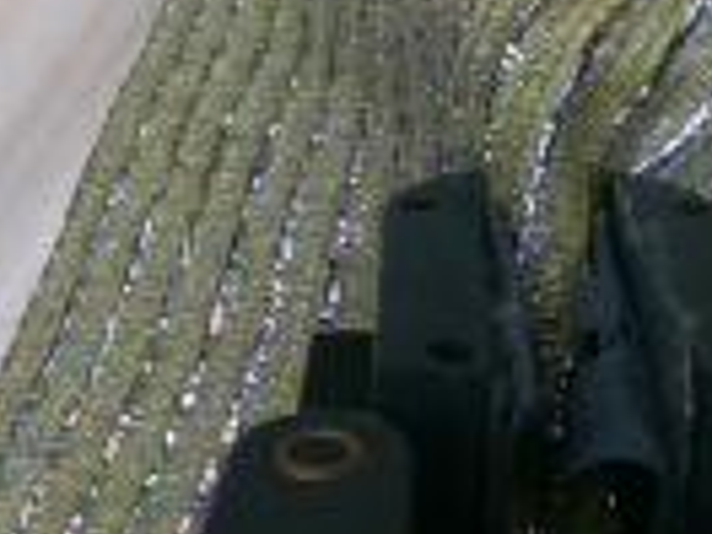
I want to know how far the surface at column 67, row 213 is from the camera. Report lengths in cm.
16.9
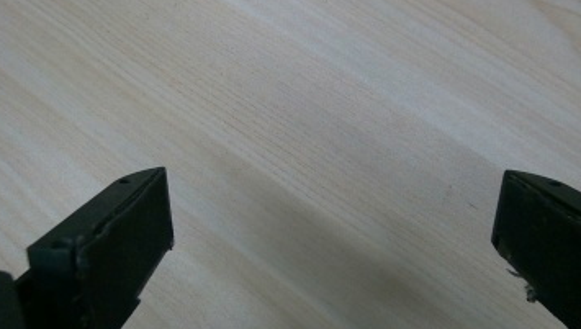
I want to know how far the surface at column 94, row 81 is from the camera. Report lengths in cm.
15.1
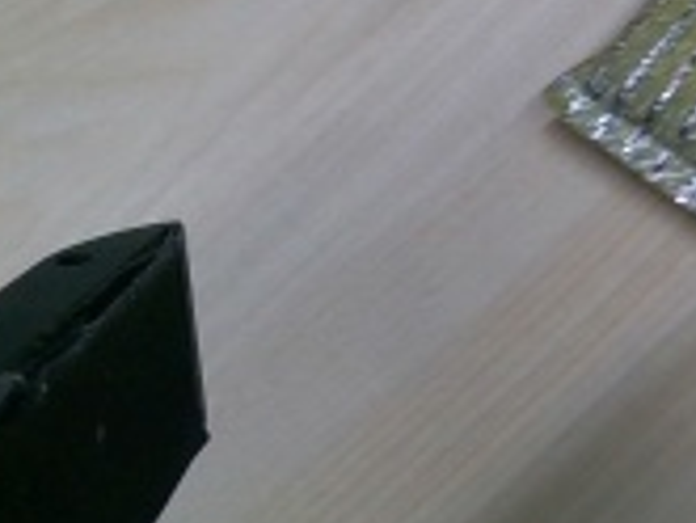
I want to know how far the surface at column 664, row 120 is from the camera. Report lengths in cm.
15.9
